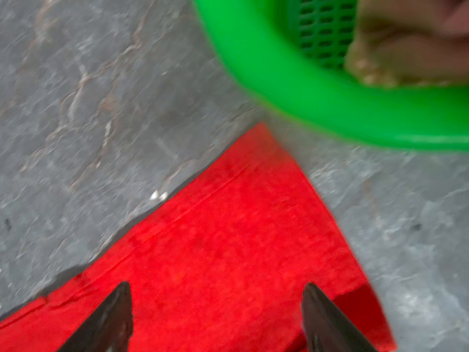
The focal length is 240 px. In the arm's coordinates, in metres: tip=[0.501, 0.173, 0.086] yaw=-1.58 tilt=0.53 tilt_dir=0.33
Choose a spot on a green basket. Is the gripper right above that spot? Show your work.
Green basket: pixel (261, 50)
Going straight down, the gripper lands at: (237, 236)
Gap right in the image ~ 0.018 m
Gap up in the image ~ 0.077 m
Image right, in the arm's axes = (cos(yaw), sin(yaw)) = (cos(-1.58), sin(-1.58)) = (-0.009, -1.000)
Image up, in the arm's axes = (-sin(yaw), cos(yaw)) = (1.000, -0.009)
Move = gap right * image right + gap up * image up = 0.018 * (-0.009, -1.000) + 0.077 * (1.000, -0.009) = (0.077, -0.019) m
Target = tip + move = (0.501, 0.173) + (0.077, -0.019) = (0.578, 0.154) m
Length of the move = sqrt(0.077**2 + (-0.019)**2) = 0.079 m
Lined up (within 0.02 m)? 0.079 >= 0.02, so no
